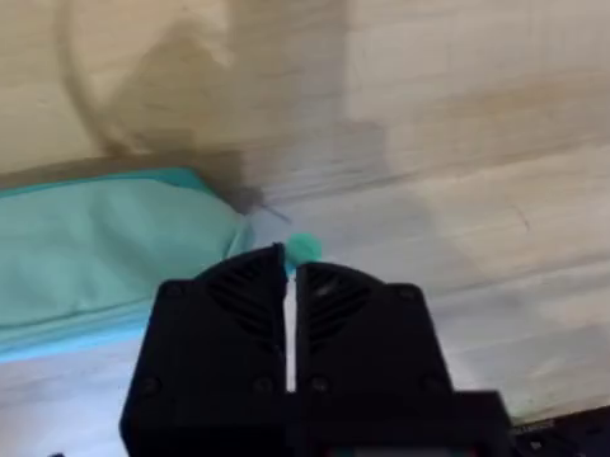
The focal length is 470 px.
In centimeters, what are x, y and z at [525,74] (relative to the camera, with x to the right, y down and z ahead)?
(12.6, -8.9, 27.0)

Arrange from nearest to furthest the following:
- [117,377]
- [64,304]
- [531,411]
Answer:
1. [64,304]
2. [117,377]
3. [531,411]

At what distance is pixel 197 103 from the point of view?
245mm

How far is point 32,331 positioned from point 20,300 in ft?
0.049

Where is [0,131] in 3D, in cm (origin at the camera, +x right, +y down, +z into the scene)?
(-15.7, -5.0, 23.3)

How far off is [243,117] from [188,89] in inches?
1.26

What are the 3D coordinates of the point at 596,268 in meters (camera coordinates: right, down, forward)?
(0.210, 0.029, 0.344)

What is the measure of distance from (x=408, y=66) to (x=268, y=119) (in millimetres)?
82

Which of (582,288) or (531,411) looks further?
(531,411)

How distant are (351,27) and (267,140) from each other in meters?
0.074

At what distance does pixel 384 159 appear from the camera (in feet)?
0.913

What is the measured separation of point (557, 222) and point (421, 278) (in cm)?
9.8

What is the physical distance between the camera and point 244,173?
0.876 feet

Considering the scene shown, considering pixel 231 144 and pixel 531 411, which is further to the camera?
pixel 531 411

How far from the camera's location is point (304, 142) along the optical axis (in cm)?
26.5

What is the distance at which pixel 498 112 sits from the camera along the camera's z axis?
0.277 m

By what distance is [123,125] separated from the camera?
0.798 feet

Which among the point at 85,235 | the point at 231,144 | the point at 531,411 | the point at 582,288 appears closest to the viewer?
the point at 85,235

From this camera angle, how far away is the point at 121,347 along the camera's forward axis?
304 mm

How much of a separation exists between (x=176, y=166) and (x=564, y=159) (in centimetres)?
24.0

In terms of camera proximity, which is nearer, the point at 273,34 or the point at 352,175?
the point at 273,34

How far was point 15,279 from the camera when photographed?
7.52 inches

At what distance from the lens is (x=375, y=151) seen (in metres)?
0.275
